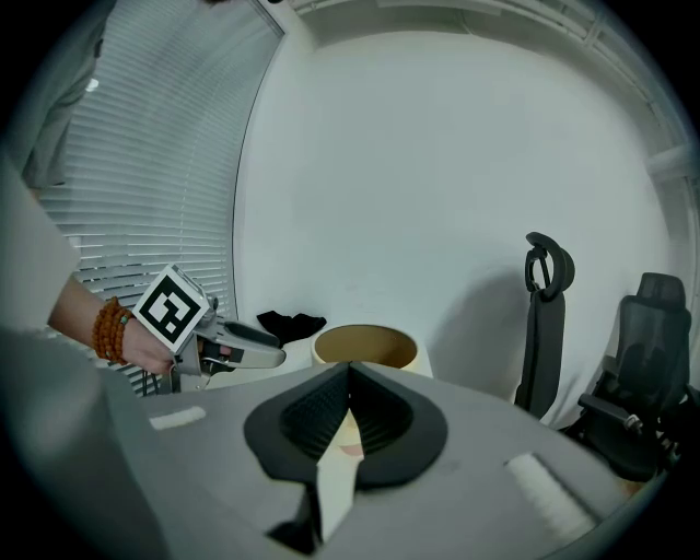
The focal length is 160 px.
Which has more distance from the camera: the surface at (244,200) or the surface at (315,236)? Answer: the surface at (315,236)
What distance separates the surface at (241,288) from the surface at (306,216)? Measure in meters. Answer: roughly 0.406 m
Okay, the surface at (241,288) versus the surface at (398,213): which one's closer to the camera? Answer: the surface at (241,288)
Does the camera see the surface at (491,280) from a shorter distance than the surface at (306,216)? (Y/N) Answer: Y
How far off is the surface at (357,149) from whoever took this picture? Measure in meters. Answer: roughly 0.595 m
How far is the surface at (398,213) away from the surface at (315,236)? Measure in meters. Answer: roughly 0.354 m
